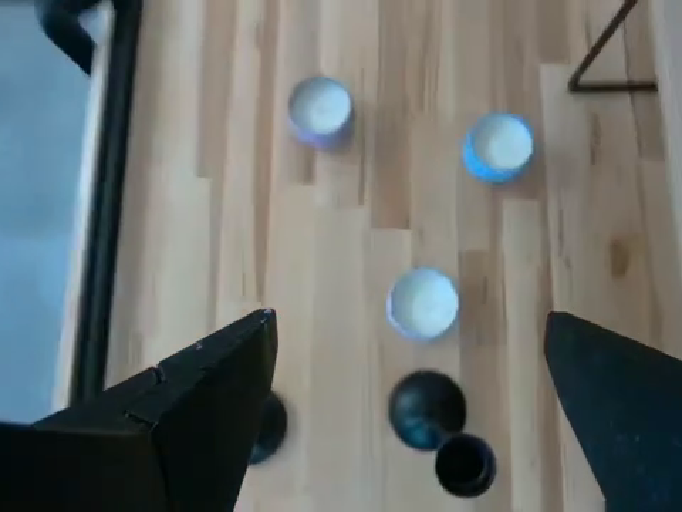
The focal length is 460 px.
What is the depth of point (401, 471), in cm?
40.2
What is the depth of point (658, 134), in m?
0.458
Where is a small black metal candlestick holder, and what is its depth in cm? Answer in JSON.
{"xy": [276, 440], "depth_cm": 40.3}
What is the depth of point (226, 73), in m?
0.465
